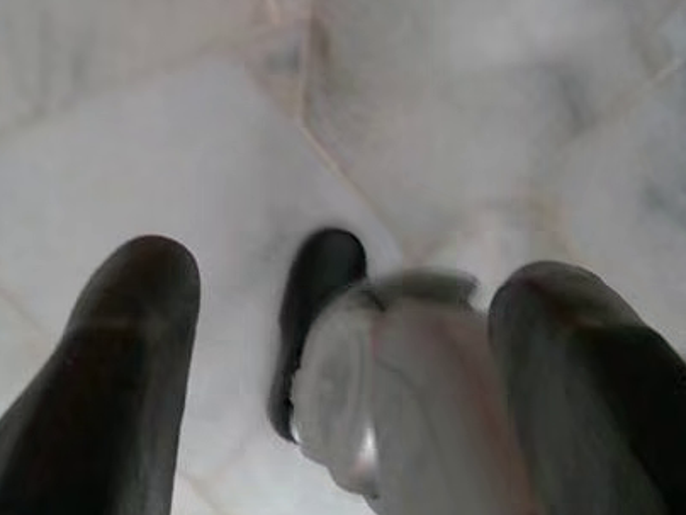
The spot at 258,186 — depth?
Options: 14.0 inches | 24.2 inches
24.2 inches
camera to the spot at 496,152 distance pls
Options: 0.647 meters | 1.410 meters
0.647 meters
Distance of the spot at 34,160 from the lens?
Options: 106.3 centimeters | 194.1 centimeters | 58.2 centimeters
58.2 centimeters
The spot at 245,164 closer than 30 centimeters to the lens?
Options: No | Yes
No
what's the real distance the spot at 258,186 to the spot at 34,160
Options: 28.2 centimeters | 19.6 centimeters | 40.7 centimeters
19.6 centimeters
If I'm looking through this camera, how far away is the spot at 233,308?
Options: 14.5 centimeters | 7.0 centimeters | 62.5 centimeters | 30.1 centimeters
62.5 centimeters
